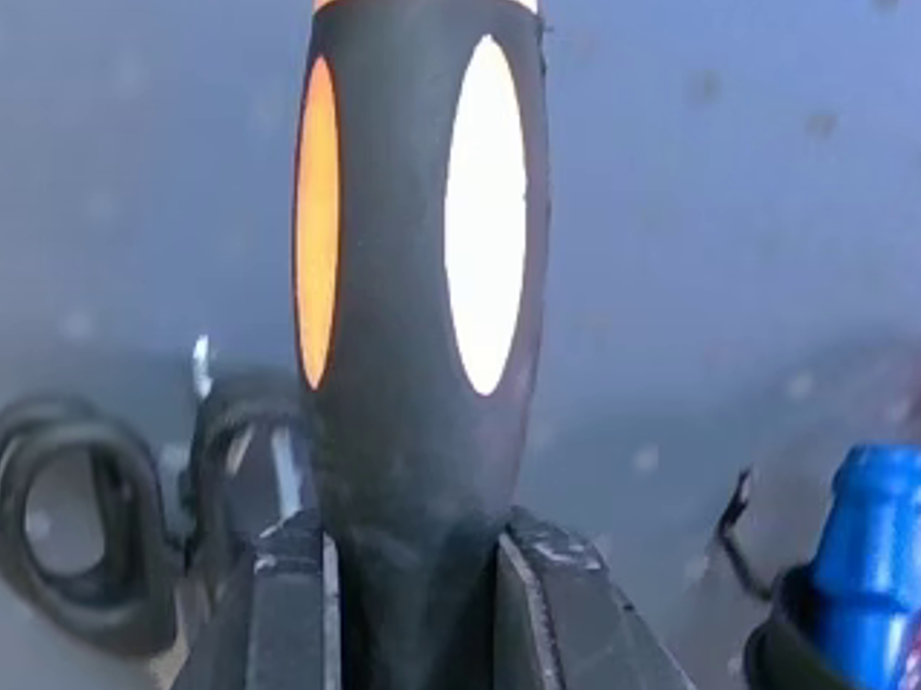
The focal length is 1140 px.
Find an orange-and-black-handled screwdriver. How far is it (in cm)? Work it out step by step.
Pixel: (422, 140)
Endpoints: (301, 353), (535, 353)
Size in the image = 535 - 301 = 234 px
Actual size ≈ 2.3 cm
Distance from the camera = focal length * actual size / size in the image = 1140 * 2.3 / 234 = 11.2 cm
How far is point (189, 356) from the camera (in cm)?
22.3
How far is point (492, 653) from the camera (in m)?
0.118
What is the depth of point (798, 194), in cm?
21.5
